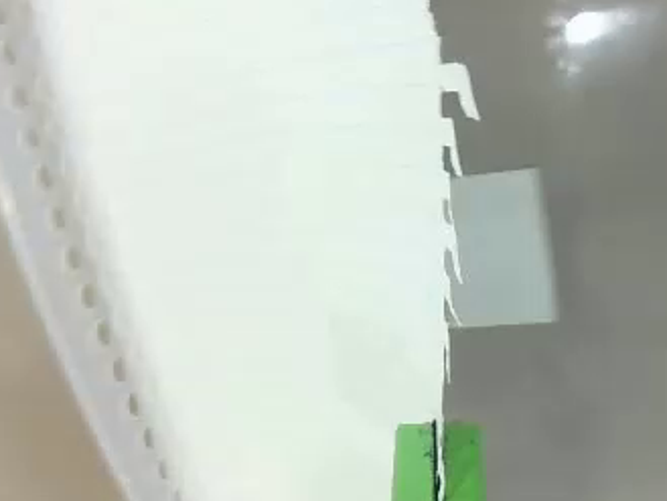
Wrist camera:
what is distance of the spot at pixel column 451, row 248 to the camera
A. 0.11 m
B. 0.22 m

B

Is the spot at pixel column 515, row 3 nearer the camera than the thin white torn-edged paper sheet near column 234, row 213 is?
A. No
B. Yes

B

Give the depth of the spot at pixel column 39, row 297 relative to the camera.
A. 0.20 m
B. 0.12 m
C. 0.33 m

A

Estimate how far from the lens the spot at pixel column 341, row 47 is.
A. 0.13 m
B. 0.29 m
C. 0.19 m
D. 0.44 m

C

